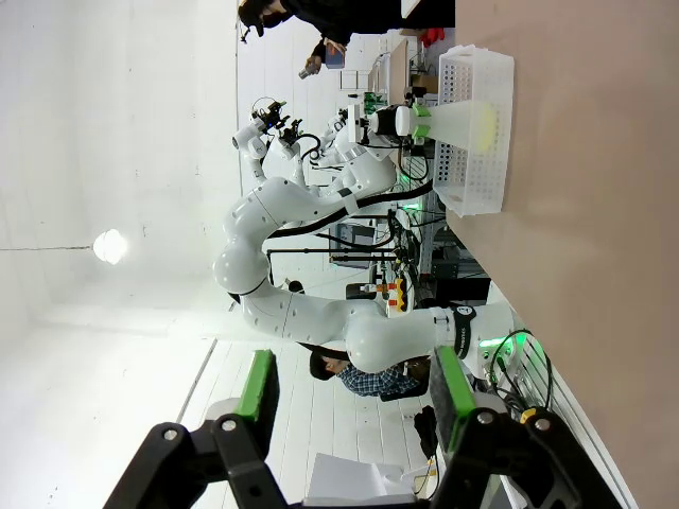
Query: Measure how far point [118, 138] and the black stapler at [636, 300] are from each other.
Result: I don't see the black stapler anywhere in the frame.
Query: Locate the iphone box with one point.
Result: There isn't an iphone box in this view.
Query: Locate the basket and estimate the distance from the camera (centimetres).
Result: [476, 179], 60 centimetres
